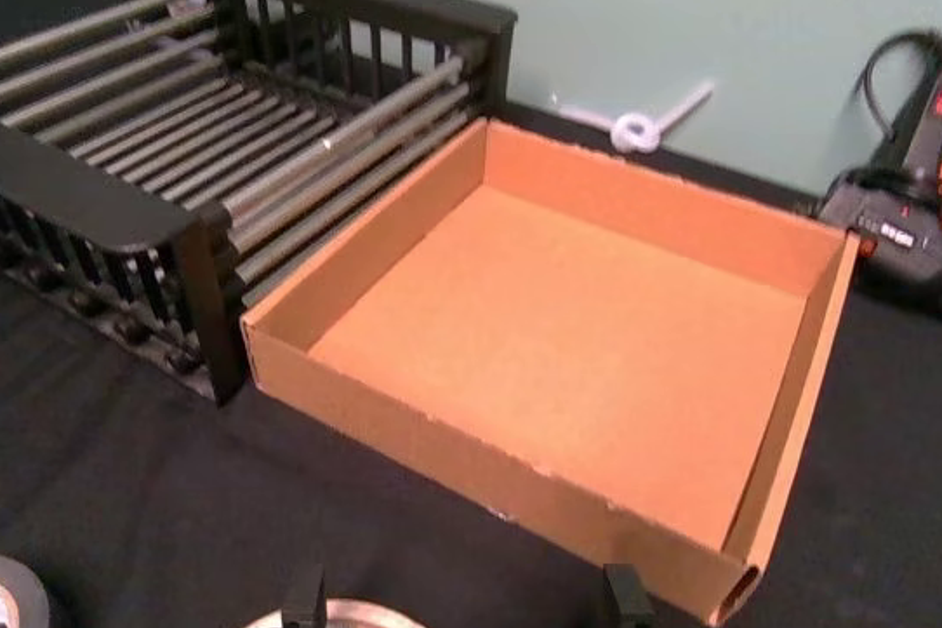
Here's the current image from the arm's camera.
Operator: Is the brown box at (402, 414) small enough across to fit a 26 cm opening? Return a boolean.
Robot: true
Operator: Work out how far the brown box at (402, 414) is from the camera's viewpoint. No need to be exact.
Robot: It's 24 cm away.
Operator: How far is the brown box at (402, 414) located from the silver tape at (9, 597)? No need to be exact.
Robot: The distance is about 13 cm.
